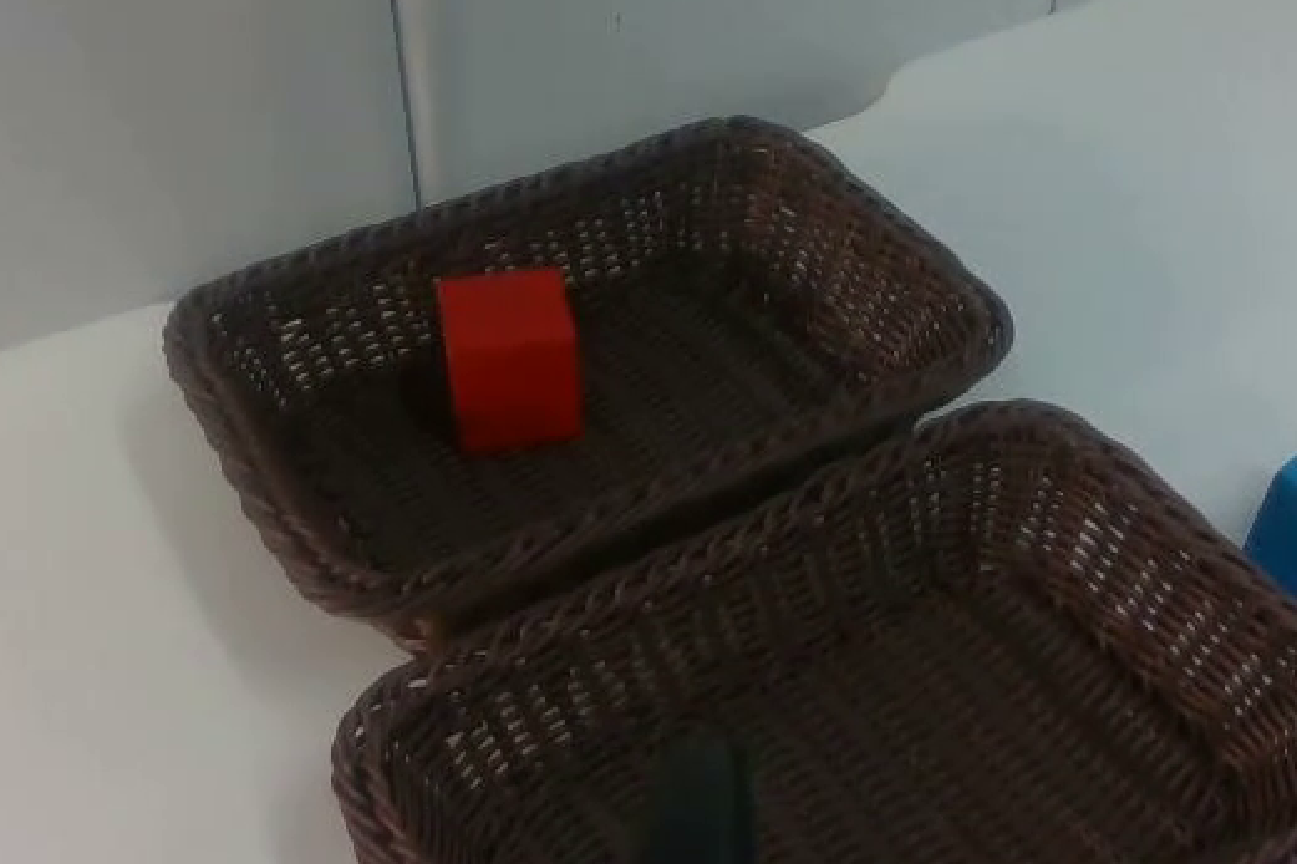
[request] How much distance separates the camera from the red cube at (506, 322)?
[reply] Approximately 58.1 cm.
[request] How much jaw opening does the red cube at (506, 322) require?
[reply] Approximately 4.8 cm.
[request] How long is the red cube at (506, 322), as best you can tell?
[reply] Approximately 6.8 cm.
